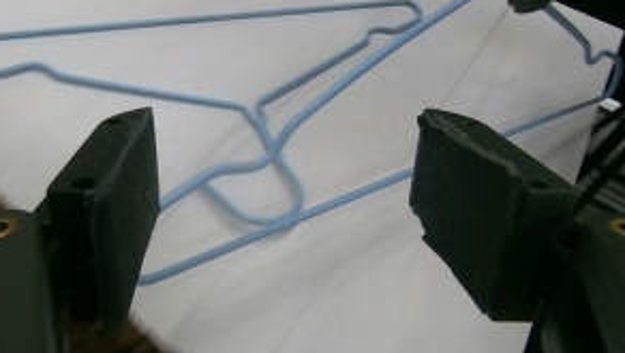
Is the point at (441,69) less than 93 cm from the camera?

yes

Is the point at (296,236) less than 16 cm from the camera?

no

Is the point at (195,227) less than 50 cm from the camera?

yes

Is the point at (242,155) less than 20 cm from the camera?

no

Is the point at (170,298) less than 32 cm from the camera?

yes

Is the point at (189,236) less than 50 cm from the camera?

yes

